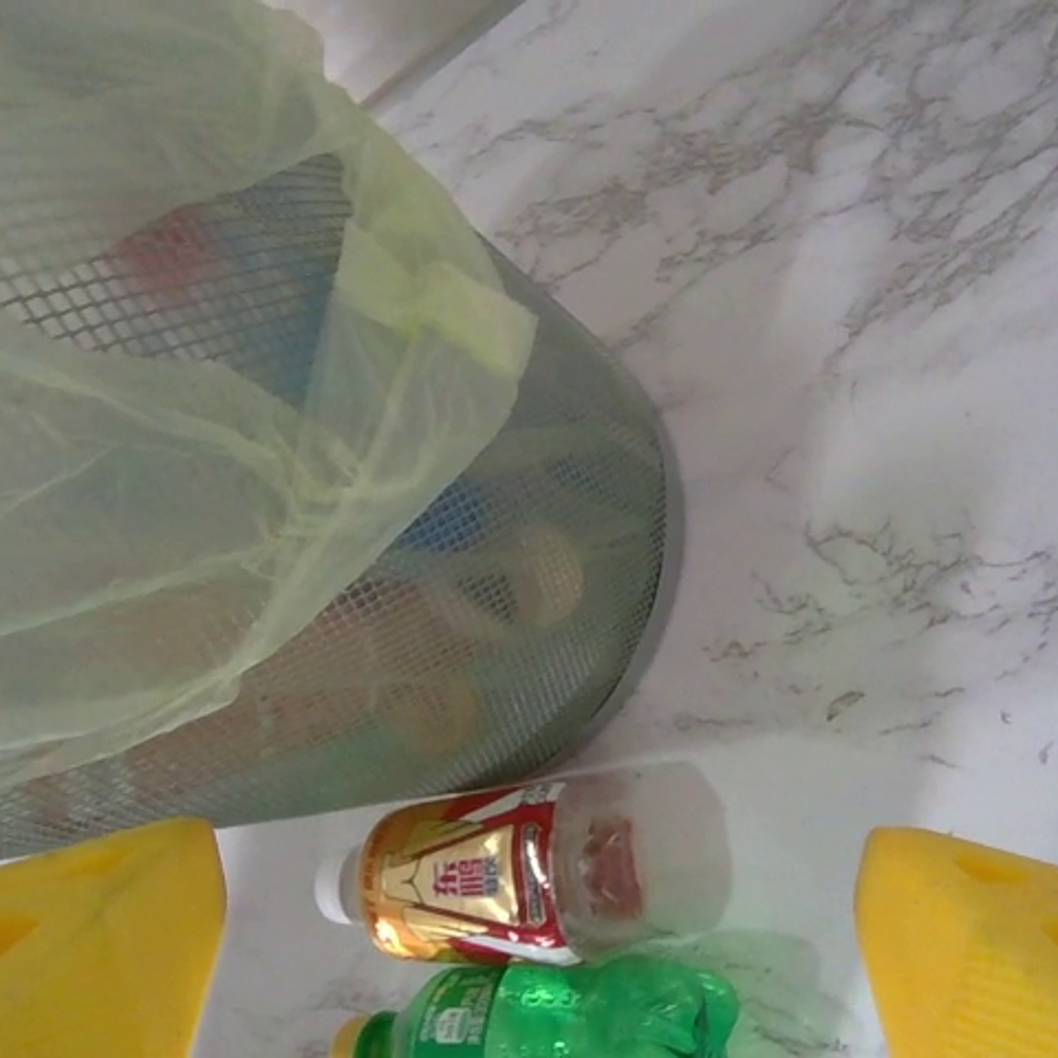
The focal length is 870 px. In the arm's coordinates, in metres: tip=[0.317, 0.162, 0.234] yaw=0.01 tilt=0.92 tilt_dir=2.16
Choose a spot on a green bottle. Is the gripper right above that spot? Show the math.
Green bottle: at (635, 1003)
Spot straight below the gripper: (968, 827)
Offset right in the image ≈ -0.094 m
Offset up in the image ≈ -0.053 m
Image right, in the arm's axes = (cos(yaw), sin(yaw)) = (cos(0.01), sin(0.01)) = (1.000, 0.010)
Image up, in the arm's axes = (-sin(yaw), cos(yaw)) = (-0.010, 1.000)
Move = offset right × image right + offset up × image up = -0.094 × (1.000, 0.010) + (-0.053) × (-0.010, 1.000) = (-0.093, -0.054) m
New position = tip + move = (0.317, 0.162) + (-0.093, -0.054) = (0.224, 0.108) m
Distance to move = √((-0.093)² + (-0.054)²) = 0.108 m
Lined up (within 0.02 m)? 0.108 ≥ 0.02, so no
